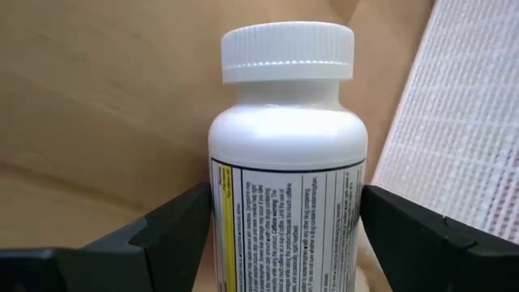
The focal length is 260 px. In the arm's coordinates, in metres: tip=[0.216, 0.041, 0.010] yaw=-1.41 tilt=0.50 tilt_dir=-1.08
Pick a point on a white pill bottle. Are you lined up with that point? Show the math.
White pill bottle: at (283, 162)
Where the gripper would land: (286, 195)
Offset right in the image: about -0.015 m
Offset up in the image: about 0.021 m
Image right, in the arm's axes = (cos(yaw), sin(yaw)) = (cos(-1.41), sin(-1.41)) = (0.160, -0.987)
Image up, in the arm's axes = (-sin(yaw), cos(yaw)) = (0.987, 0.160)
Move = offset right * image right + offset up * image up = -0.015 * (0.160, -0.987) + 0.021 * (0.987, 0.160) = (0.018, 0.018) m
Target = tip + move = (0.216, 0.041) + (0.018, 0.018) = (0.234, 0.059) m
Distance to move = sqrt(0.018^2 + 0.018^2) = 0.025 m
Lined up (within 0.02 m)? 0.025 >= 0.02, so no
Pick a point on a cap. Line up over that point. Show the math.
Cap: at (289, 49)
Where the gripper would land: (286, 195)
Offset right in the image: about -0.011 m
Offset up in the image: about 0.055 m
Image right, in the arm's axes = (cos(yaw), sin(yaw)) = (cos(-1.41), sin(-1.41)) = (0.160, -0.987)
Image up, in the arm's axes = (-sin(yaw), cos(yaw)) = (0.987, 0.160)
Move = offset right * image right + offset up * image up = -0.011 * (0.160, -0.987) + 0.055 * (0.987, 0.160) = (0.053, 0.020) m
Target = tip + move = (0.216, 0.041) + (0.053, 0.020) = (0.269, 0.061) m
Distance to move = sqrt(0.053^2 + 0.020^2) = 0.057 m
Lined up before moving (within 0.02 m)? 0.057 >= 0.02, so no
